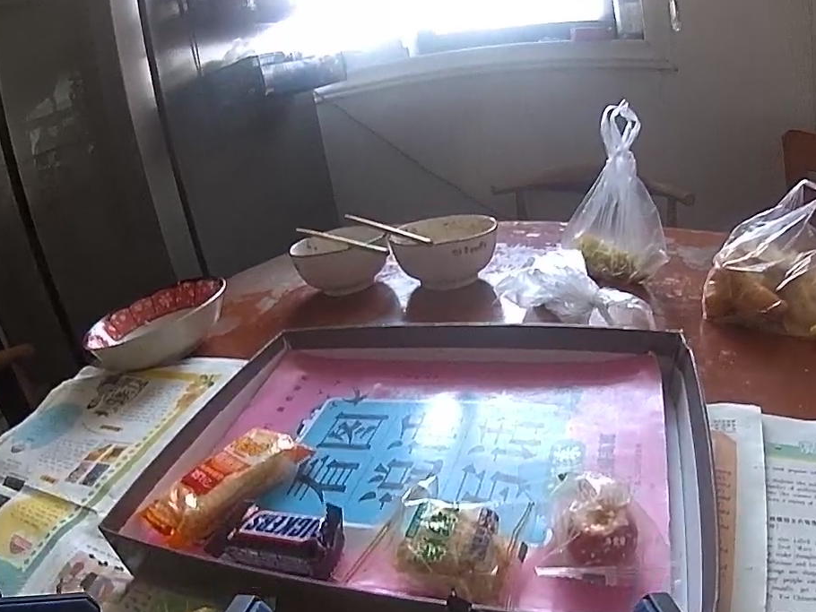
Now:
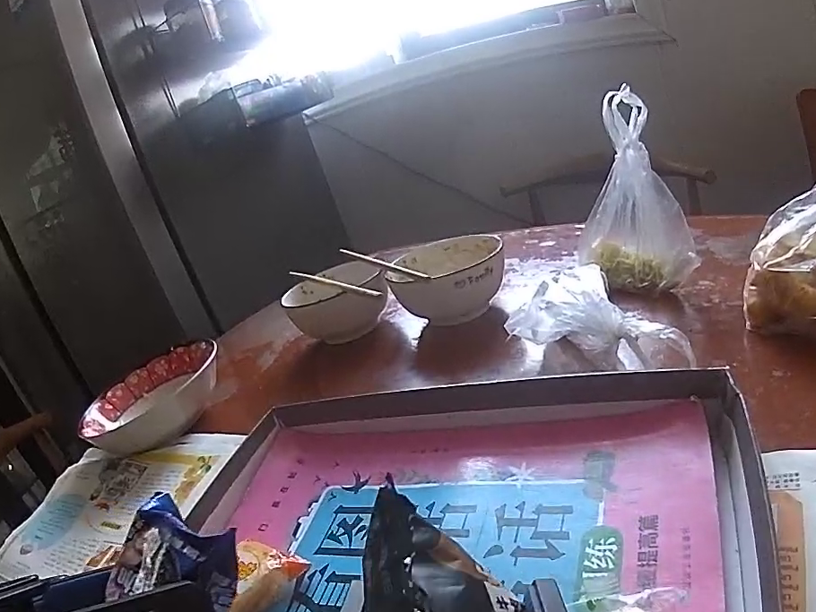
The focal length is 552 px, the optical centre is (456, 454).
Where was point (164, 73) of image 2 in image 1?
[194, 32]
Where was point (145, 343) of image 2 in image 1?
[142, 283]
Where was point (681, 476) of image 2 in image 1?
[637, 408]
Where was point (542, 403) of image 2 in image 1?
[524, 347]
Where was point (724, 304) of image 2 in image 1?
[686, 297]
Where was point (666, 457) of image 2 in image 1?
[625, 394]
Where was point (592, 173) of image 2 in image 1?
[578, 182]
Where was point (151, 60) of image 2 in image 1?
[184, 17]
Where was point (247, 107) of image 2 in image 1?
[268, 76]
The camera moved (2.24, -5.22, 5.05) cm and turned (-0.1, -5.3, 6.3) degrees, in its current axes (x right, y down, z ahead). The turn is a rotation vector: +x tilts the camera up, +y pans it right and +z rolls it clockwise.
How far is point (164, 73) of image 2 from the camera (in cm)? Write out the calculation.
Match in image 1: (194, 32)
Lens distortion: too large to triangulate
Depth by eye ≈ 75.6 cm
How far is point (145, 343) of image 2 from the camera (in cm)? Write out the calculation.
Match in image 1: (142, 283)
Lens distortion: too large to triangulate
Depth by eye ≈ 94.7 cm
